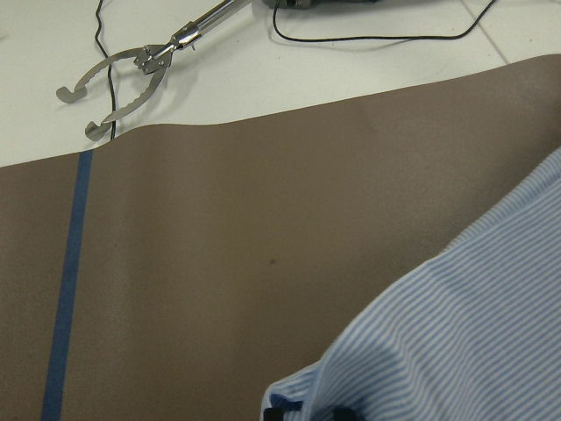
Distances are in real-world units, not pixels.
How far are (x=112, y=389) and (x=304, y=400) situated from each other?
0.340 ft

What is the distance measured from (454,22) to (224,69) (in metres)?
0.287

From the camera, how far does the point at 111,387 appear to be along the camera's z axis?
20.3 centimetres

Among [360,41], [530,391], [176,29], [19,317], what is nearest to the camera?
[530,391]

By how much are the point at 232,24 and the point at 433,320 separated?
48.3 centimetres

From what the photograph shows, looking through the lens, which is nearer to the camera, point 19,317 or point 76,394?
point 76,394

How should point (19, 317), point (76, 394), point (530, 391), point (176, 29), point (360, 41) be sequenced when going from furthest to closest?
point (176, 29)
point (360, 41)
point (19, 317)
point (76, 394)
point (530, 391)

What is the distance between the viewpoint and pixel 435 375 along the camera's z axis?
16.8 cm

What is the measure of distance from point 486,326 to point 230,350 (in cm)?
12.3

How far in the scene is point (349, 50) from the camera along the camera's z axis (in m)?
0.491

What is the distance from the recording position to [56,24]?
58.1cm

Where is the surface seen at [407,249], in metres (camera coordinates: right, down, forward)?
(0.070, 0.020, 0.227)

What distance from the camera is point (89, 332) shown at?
0.220 meters

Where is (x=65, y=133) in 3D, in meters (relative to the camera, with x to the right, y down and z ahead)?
(-0.243, -0.089, 0.458)

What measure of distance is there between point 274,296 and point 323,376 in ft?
0.222

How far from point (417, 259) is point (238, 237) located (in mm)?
102

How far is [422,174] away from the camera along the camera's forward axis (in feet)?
0.831

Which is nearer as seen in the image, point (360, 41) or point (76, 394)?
point (76, 394)

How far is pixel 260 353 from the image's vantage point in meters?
0.204

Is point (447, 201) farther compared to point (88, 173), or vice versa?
point (88, 173)

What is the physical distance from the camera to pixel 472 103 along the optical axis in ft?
0.919

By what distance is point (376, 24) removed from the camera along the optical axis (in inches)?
20.15

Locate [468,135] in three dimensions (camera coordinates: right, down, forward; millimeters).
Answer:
(122, -51, 266)
